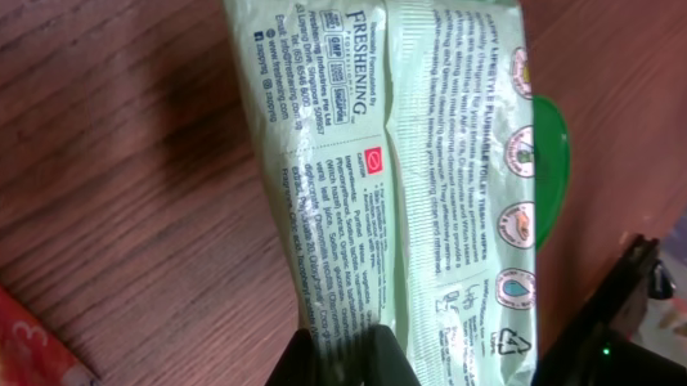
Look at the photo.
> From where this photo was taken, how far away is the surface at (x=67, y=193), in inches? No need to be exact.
The z-distance from the camera to the surface at (x=67, y=193) is 5in.
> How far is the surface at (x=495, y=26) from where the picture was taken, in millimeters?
Seen from the camera, the surface at (x=495, y=26) lies at a depth of 96mm.
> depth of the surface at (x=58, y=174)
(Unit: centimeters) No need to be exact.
Seen from the camera, the surface at (x=58, y=174) lies at a depth of 13cm.
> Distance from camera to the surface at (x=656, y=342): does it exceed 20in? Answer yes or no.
yes
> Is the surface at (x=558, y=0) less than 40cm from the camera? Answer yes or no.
yes
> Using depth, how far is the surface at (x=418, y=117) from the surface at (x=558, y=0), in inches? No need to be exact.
The segment joining the surface at (x=418, y=117) and the surface at (x=558, y=0) has a length of 10in.
